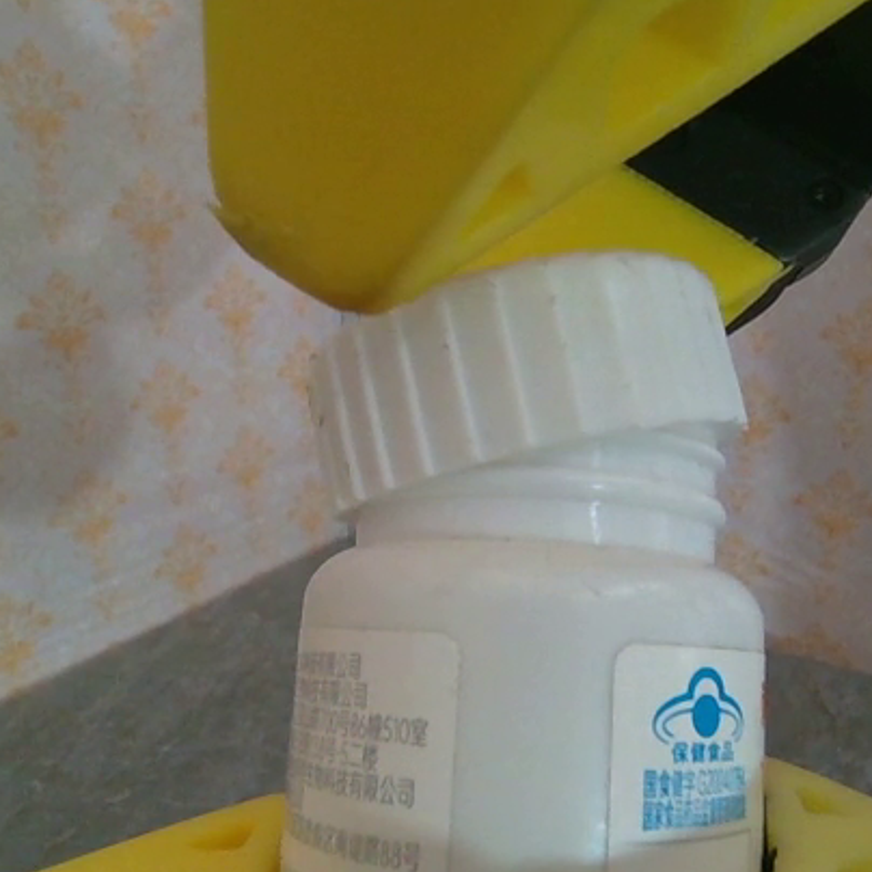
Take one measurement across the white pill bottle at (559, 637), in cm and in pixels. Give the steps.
Actual span ≈ 4.2 cm
Edges: (301, 637), (763, 637)
Apparent span = 763 − 301 = 462 px
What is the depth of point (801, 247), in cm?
13.2
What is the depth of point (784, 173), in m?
0.134
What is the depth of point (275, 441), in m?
0.705
